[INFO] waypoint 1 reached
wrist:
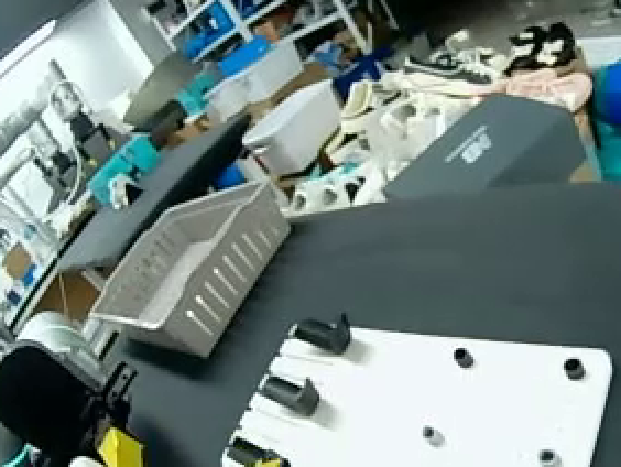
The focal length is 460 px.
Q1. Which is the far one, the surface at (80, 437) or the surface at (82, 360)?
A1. The surface at (82, 360).

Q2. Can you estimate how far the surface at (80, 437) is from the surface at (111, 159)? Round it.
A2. 2.0 m.

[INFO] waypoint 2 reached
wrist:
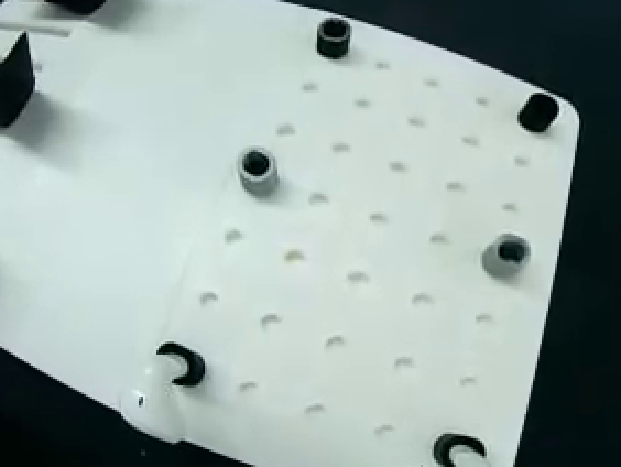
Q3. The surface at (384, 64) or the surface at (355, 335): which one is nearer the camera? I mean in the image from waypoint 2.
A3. The surface at (355, 335).

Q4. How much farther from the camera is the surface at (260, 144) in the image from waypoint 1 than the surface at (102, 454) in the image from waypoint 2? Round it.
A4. 1.7 m.

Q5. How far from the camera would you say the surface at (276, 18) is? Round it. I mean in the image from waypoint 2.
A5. 0.2 m.

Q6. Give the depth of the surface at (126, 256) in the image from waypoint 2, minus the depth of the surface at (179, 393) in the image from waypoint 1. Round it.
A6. -0.4 m.

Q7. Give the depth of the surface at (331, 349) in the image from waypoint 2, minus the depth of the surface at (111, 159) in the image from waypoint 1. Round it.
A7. -2.0 m.

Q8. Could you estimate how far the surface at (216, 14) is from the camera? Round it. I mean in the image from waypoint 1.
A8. 4.2 m.

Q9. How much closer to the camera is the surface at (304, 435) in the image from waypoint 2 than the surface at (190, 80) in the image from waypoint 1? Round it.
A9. 4.0 m.

